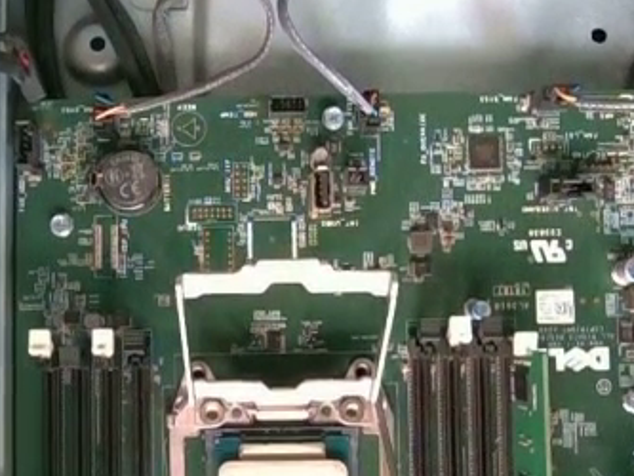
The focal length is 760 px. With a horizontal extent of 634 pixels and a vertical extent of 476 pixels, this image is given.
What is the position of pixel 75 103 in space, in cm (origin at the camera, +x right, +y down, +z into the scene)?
(-8.5, -4.7, 25.9)

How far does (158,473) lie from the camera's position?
247 mm

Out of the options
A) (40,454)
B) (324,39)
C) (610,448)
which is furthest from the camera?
(324,39)

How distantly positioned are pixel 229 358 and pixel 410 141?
0.097 m

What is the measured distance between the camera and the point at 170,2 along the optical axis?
0.279m

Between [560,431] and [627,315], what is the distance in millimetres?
46

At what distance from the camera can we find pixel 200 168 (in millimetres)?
260

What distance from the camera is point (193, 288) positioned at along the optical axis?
221 millimetres

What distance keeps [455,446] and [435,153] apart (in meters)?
0.100

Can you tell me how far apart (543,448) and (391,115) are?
120 mm

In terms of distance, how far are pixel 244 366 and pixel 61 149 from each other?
98 millimetres

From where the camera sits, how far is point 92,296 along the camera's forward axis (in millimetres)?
252

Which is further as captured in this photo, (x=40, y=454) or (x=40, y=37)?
(x=40, y=37)

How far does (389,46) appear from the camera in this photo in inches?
11.23

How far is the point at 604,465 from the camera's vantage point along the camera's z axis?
0.854ft

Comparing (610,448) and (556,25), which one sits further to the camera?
(556,25)

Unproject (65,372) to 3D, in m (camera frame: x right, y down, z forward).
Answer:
(-0.085, 0.046, 0.247)

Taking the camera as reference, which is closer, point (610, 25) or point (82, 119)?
point (82, 119)

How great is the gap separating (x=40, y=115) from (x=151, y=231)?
5.7 cm

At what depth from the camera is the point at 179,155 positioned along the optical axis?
0.260 metres

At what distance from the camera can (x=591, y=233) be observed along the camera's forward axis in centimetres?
26.9

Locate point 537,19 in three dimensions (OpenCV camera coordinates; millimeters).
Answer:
(81, -80, 291)

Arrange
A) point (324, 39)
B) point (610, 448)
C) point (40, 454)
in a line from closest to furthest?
point (40, 454) < point (610, 448) < point (324, 39)
